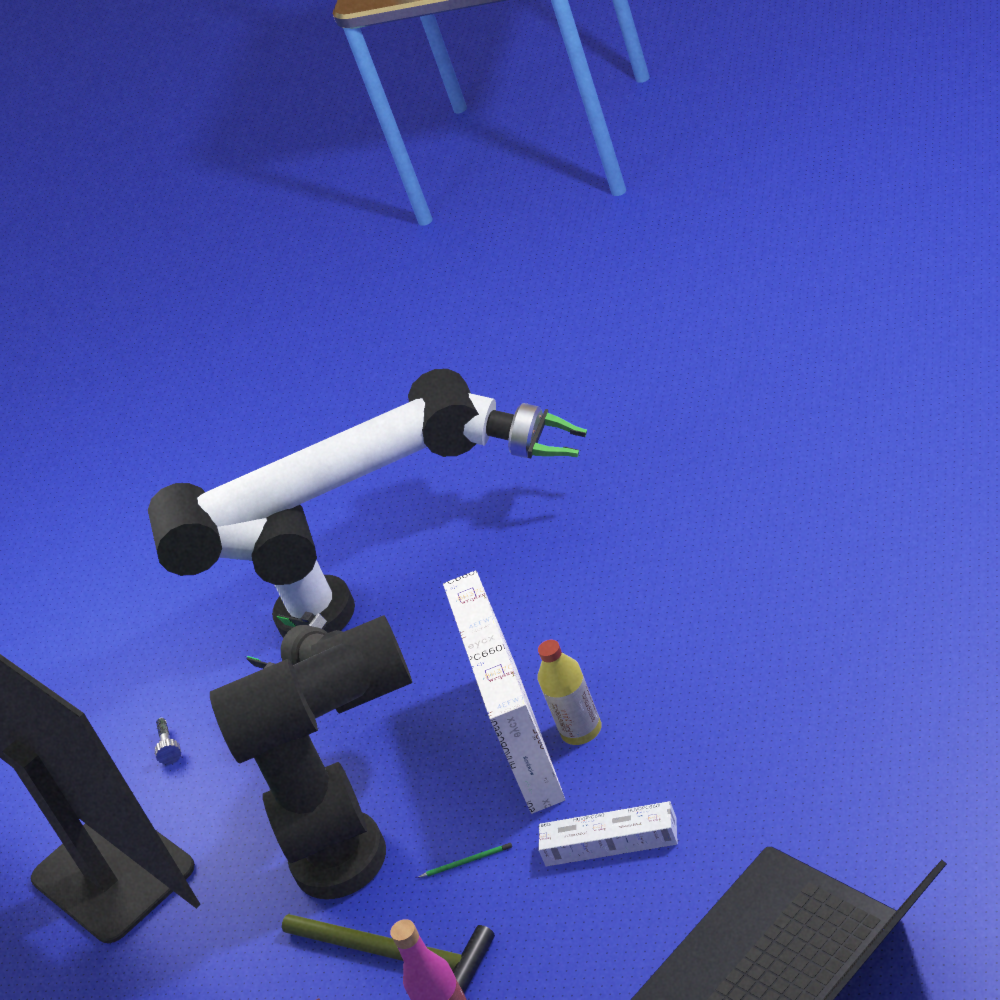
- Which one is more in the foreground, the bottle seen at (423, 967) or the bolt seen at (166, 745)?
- the bottle
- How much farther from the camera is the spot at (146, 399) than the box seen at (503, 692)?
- 1.11 meters
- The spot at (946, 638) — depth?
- 3.00 meters
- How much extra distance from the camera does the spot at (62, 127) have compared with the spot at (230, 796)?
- 1.71 meters
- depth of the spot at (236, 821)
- 3.14 meters
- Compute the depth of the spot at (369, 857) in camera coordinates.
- 2.97 meters
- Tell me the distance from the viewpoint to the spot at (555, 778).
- 2.96 meters
